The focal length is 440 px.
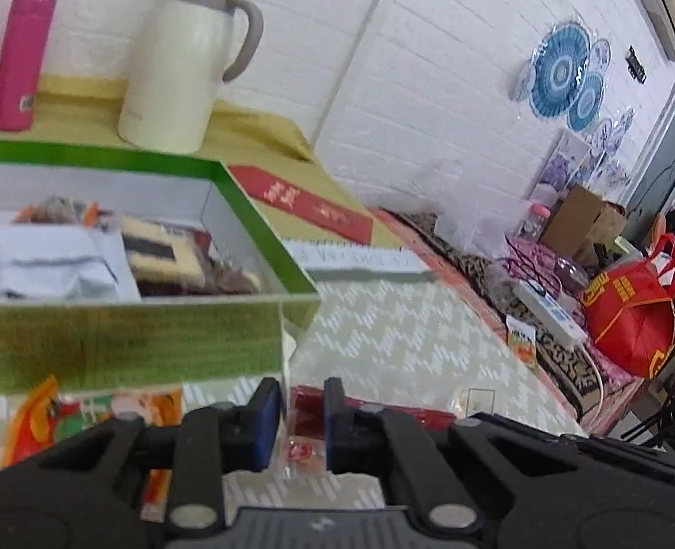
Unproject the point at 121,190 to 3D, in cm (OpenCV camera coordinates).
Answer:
(-20.0, -7.8, 37.0)

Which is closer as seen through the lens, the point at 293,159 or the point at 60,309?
the point at 60,309

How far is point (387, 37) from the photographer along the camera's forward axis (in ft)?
2.486

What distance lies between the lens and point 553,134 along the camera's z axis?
1239mm

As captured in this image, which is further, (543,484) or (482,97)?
(482,97)

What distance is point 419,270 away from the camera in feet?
1.840

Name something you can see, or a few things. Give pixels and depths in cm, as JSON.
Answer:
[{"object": "green cardboard box", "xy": [74, 348], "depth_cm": 19.9}, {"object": "zigzag-patterned tablecloth", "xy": [400, 324], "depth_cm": 43.3}]

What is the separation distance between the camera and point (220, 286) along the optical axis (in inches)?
11.23

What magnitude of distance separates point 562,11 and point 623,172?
1090 mm

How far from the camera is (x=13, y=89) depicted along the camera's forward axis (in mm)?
413

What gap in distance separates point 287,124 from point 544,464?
76.3cm

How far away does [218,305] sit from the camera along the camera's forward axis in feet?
0.770

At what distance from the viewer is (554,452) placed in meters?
0.078

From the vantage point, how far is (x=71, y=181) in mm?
336

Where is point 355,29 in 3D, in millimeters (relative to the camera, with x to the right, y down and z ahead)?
(35, -450, 721)

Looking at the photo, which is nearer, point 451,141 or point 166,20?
point 166,20

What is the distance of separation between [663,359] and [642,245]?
2146 mm

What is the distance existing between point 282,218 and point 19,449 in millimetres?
405
